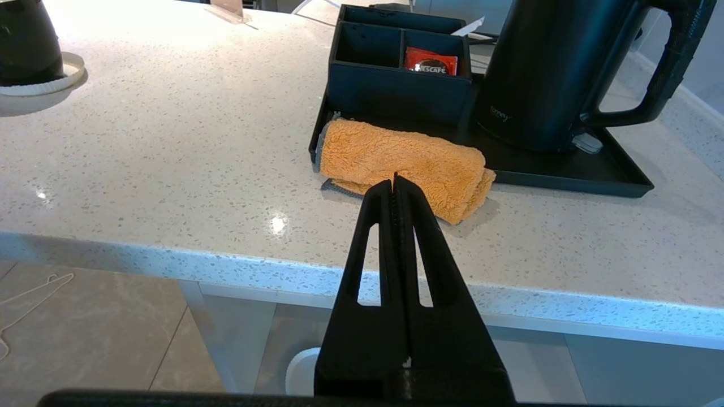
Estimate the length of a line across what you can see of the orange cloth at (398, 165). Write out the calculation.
Real size ~ 15.2 cm
Edge pixels: (323, 141), (486, 193)
Size in the image = sqrt((486 - 323)**2 + (193 - 141)**2) = 171 px
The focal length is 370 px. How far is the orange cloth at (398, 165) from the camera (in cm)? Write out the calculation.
Depth = focal length * real size / size in the image = 370 * 15.2 / 171 = 32.9 cm
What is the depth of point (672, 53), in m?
0.31
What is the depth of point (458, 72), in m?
0.44
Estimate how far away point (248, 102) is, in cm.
43.7
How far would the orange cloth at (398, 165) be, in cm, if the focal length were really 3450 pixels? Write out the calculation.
Depth = focal length * real size / size in the image = 3450 * 15.2 / 171 = 306.7 cm
